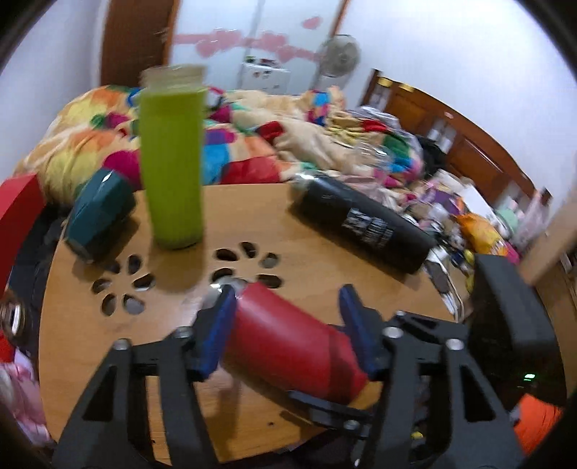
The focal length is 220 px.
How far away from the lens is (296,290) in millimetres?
230

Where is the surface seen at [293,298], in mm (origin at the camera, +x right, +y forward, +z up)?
(4, 222, -67)

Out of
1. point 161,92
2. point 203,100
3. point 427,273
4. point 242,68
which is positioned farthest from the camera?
point 242,68

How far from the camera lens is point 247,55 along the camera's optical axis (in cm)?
153.7

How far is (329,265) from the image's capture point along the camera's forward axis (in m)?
0.267

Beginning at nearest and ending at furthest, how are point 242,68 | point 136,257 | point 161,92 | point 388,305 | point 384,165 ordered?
point 161,92
point 136,257
point 388,305
point 384,165
point 242,68

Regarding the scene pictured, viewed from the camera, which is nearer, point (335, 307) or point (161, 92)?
point (161, 92)

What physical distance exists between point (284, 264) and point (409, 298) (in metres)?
0.178

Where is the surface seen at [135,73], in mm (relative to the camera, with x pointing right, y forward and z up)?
(-1714, 1517, 1784)

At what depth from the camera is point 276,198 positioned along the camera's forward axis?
0.339 m

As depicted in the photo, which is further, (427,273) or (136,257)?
(427,273)

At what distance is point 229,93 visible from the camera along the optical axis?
983 millimetres

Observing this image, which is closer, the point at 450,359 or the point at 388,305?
the point at 450,359

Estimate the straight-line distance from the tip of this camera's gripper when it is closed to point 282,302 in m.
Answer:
0.023

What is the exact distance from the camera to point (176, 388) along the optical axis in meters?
0.050

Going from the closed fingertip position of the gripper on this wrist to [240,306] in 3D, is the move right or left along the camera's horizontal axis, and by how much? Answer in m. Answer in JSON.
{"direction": "left", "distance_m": 0.031}

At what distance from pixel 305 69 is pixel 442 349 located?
2.456 meters

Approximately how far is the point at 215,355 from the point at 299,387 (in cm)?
7.6

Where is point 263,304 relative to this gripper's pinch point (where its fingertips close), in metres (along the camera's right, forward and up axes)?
(-0.016, 0.010, -0.012)

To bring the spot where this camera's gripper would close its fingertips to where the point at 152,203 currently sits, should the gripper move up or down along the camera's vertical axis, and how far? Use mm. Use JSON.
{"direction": "up", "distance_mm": 64}

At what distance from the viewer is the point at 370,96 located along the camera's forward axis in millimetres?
1418

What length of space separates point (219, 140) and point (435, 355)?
559mm

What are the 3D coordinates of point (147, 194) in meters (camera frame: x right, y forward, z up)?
(-0.136, 0.180, 0.037)

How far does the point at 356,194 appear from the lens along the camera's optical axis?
0.282m

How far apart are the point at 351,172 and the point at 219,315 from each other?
285 millimetres

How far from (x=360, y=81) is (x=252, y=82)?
0.904 m

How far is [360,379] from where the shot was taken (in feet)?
0.379
